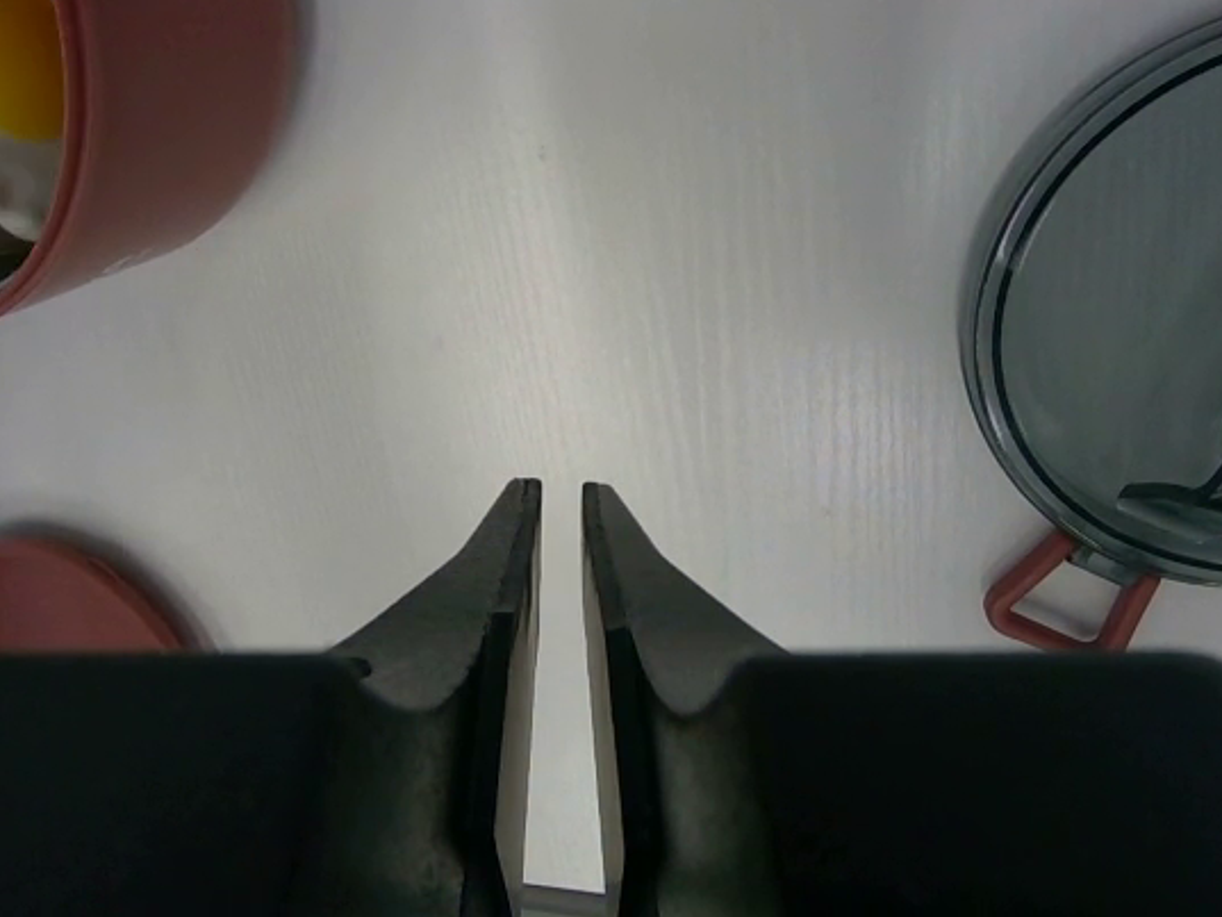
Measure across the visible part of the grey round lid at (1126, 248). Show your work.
Real size ≈ 12.5 cm
Edge pixels: (1126, 69), (1126, 563)
Apparent size = 563 − 69 = 494 px
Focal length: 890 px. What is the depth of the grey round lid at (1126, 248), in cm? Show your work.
Distance = focal length × real size ÷ apparent size = 890 × 12.5 ÷ 494 = 22.5 cm
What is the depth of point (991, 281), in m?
0.217
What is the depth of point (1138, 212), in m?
0.207
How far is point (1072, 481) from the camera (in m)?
0.229
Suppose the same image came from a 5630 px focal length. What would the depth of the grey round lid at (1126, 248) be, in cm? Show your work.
Distance = focal length × real size ÷ apparent size = 5630 × 12.5 ÷ 494 = 142.5 cm
